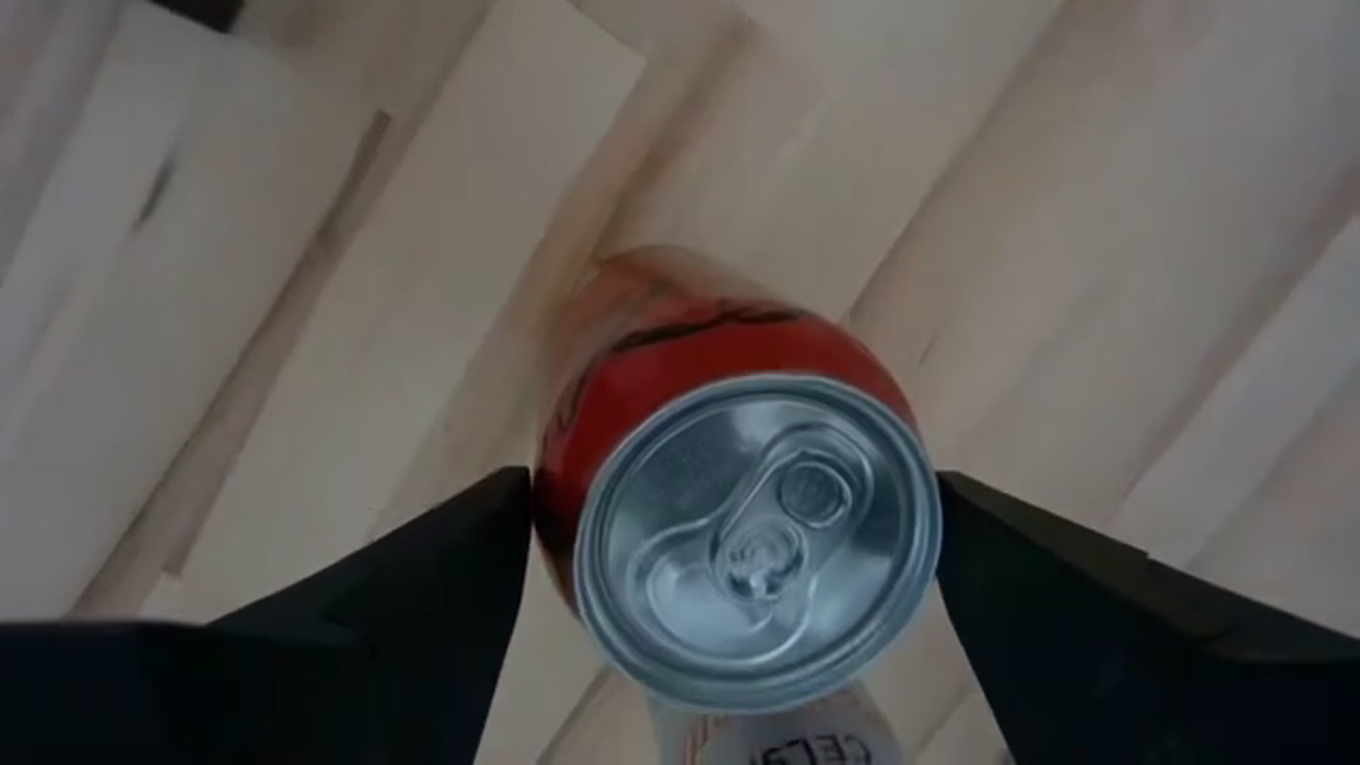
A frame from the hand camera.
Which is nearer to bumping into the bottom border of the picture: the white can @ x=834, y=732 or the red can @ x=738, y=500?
The white can.

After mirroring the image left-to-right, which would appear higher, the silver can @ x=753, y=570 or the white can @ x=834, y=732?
The silver can.

